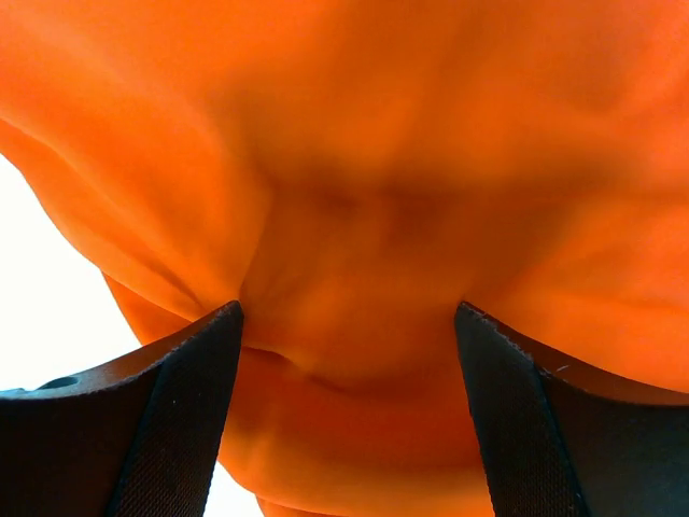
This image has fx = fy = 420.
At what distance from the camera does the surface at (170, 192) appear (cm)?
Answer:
Its depth is about 12.9 cm.
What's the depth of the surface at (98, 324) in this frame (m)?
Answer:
It's roughly 0.155 m from the lens.
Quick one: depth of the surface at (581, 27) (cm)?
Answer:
Approximately 10.4 cm.
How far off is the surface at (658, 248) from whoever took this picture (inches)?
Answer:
Roughly 5.0 in.
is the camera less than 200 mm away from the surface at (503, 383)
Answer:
Yes.
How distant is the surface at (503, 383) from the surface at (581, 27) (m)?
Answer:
Approximately 0.090 m.
